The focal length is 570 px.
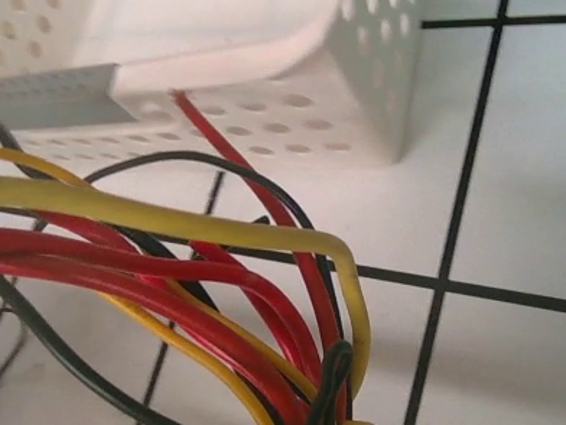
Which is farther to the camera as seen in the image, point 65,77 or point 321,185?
point 321,185

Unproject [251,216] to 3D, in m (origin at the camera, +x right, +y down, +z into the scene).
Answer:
(-0.012, 0.002, 0.225)

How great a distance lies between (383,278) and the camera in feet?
0.63

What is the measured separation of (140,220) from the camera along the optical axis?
0.08 m

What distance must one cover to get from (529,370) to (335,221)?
0.269 ft

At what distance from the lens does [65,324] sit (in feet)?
0.81

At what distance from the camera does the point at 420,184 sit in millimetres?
198

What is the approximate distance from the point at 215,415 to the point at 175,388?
21 mm

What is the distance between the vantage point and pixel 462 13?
0.21 m

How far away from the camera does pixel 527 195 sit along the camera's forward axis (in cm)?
17.9

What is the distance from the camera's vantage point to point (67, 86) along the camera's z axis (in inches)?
6.59

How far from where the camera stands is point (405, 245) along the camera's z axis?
0.19m

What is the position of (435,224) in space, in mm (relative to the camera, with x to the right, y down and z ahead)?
(51, 4, 190)

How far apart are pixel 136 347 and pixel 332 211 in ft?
0.31

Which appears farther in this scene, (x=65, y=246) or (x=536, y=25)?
(x=536, y=25)

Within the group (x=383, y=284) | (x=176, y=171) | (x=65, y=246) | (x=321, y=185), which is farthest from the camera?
(x=176, y=171)

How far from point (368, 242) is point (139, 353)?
0.333 ft

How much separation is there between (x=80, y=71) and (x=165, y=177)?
0.298ft

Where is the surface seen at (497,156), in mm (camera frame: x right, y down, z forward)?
(71, -18, 189)

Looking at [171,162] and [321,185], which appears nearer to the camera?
[321,185]

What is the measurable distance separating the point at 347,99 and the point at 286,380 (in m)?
0.09

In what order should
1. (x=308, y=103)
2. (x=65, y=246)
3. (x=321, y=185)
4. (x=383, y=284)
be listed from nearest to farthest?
1. (x=65, y=246)
2. (x=308, y=103)
3. (x=383, y=284)
4. (x=321, y=185)

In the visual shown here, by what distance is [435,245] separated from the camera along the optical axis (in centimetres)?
18.7
